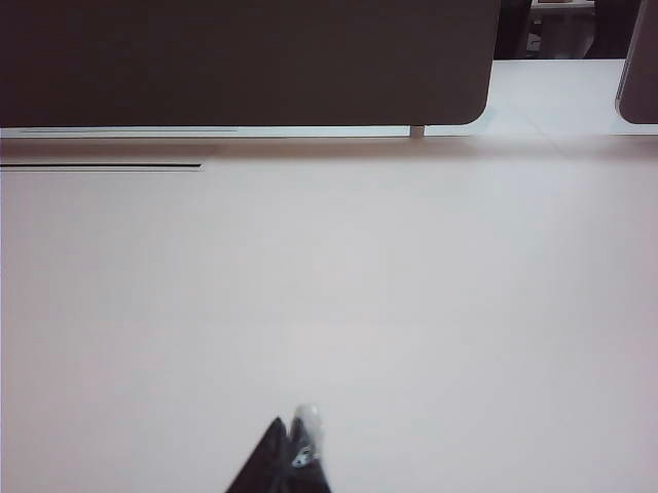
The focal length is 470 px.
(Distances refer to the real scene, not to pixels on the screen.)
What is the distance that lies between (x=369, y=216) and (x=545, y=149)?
1.120 feet

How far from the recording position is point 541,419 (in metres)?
0.282

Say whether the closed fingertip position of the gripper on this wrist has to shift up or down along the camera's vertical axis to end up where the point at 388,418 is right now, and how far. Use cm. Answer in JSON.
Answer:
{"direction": "down", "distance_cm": 6.8}

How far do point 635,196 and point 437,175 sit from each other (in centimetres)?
23.0

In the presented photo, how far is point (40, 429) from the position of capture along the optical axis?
0.282 m

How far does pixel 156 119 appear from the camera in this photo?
2.503ft

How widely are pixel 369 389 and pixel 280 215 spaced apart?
27.4 cm

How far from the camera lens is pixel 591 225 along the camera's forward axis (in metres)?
0.491

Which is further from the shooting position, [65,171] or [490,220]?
[65,171]

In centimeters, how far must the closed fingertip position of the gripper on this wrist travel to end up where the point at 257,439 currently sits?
19.7

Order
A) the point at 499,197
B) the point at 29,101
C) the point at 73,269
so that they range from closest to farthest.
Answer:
the point at 73,269, the point at 499,197, the point at 29,101

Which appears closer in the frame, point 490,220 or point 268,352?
point 268,352

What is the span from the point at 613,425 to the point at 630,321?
111mm

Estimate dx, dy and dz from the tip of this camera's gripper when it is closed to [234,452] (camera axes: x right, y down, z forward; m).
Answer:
(-0.048, 0.081, 0.171)

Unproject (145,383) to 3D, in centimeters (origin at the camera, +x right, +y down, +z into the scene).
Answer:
(-12.7, 9.3, 31.4)

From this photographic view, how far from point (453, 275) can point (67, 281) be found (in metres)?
0.346

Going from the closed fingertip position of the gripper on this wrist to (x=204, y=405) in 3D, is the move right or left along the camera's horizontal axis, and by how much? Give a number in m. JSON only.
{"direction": "left", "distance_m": 0.074}

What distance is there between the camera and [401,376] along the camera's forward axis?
31.3cm

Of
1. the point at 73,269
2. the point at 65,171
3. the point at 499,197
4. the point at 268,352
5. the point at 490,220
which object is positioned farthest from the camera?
the point at 65,171

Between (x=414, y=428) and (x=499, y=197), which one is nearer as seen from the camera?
(x=414, y=428)

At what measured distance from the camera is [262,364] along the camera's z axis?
326 mm

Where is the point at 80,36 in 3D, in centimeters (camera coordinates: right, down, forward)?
(-37.6, -30.9, 69.4)

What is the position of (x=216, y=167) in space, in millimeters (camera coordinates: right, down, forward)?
(-168, -110, 665)

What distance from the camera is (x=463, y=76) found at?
693 mm

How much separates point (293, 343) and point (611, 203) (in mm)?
411

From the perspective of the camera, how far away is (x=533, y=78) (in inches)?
45.06

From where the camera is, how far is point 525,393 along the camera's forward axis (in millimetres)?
299
